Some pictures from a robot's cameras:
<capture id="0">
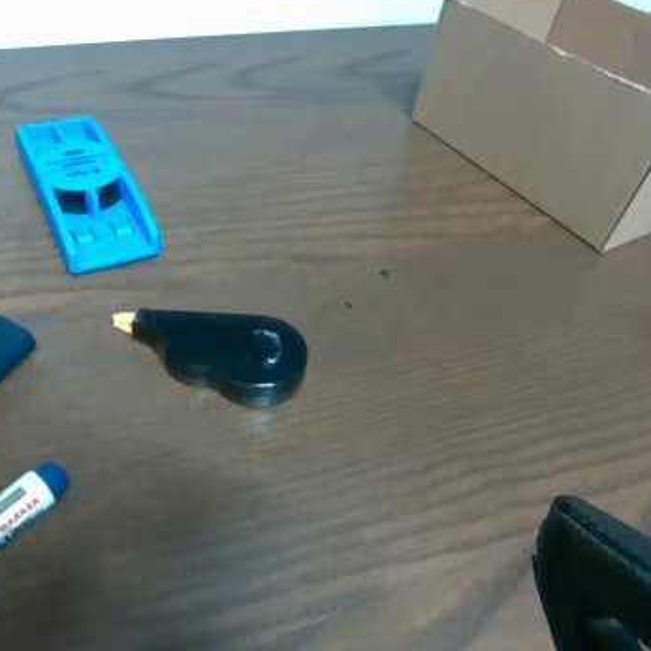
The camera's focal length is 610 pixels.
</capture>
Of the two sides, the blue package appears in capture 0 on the left.
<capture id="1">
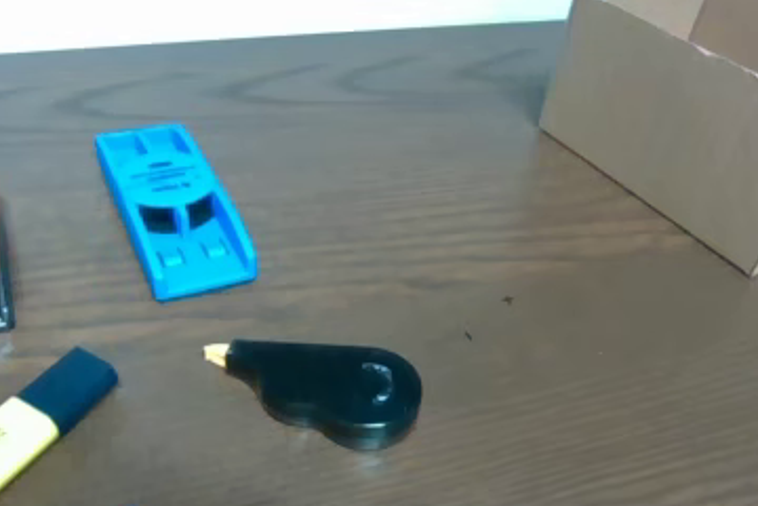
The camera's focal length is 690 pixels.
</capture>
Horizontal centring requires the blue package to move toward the right.
